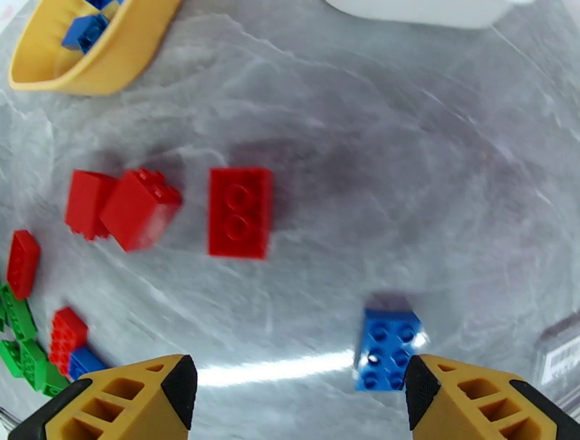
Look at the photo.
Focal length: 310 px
### Zoomed in at the bottom of this image and scrolling up, which of the blue lego near (85, 30) or the small blue plastic brick near (389, 332) comes into view first?
the small blue plastic brick

### To carry something from the small blue plastic brick near (389, 332) over to the blue lego near (85, 30), which direction in the camera image does the arm travel, right or left?
left

### Suppose the frame were flipped horizontally; would the small blue plastic brick near (389, 332) then be leftward of the blue lego near (85, 30)?
yes

### If the picture were mirrored top-to-bottom, would the blue lego near (85, 30) then sit nearer the bottom edge than the small blue plastic brick near (389, 332)?
yes

### If this photo were rotated a quarter turn anticlockwise, which part would the yellow tray near (133, 28) end up in, top or bottom?
bottom

